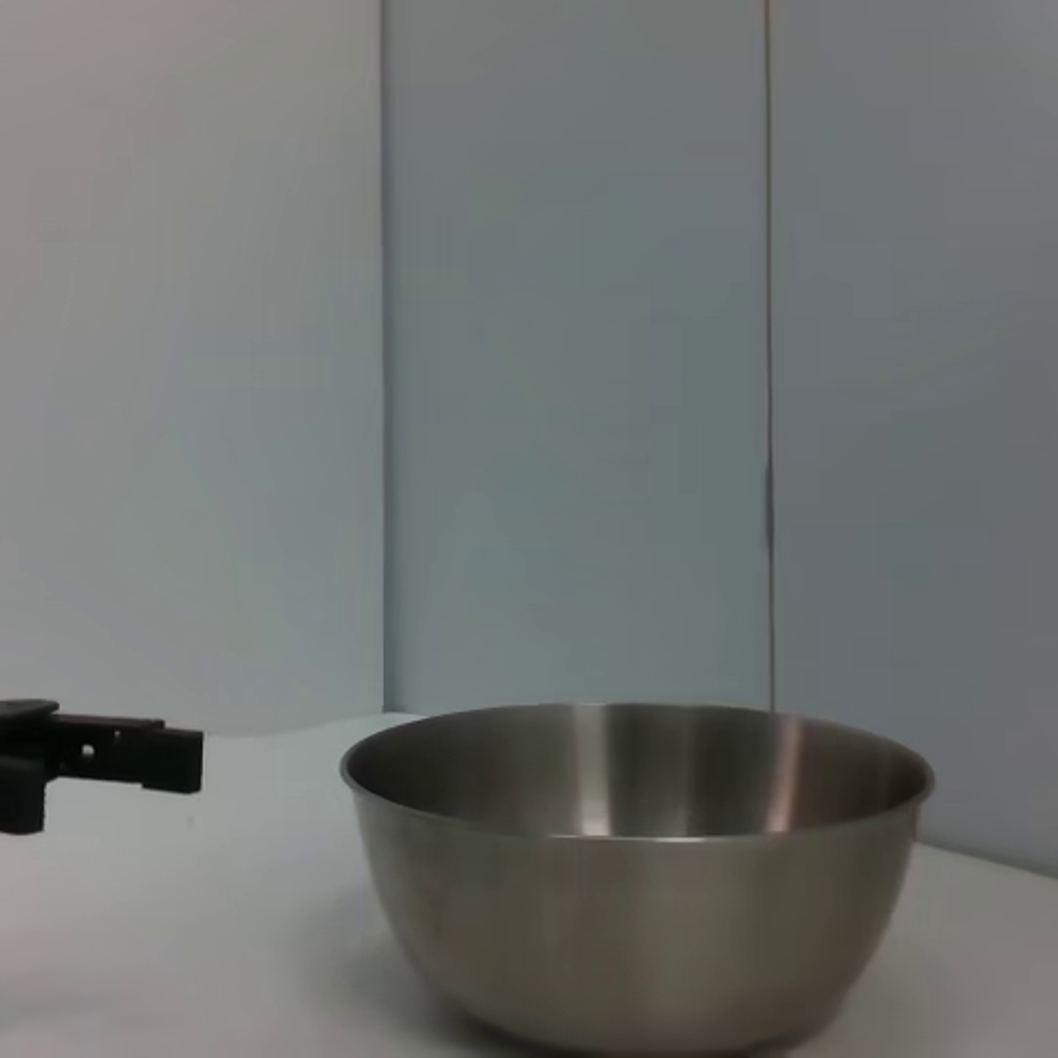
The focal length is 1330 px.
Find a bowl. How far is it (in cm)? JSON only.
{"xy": [627, 880], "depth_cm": 40.3}
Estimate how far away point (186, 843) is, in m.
0.722
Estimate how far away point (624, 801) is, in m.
0.577
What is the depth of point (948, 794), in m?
0.699
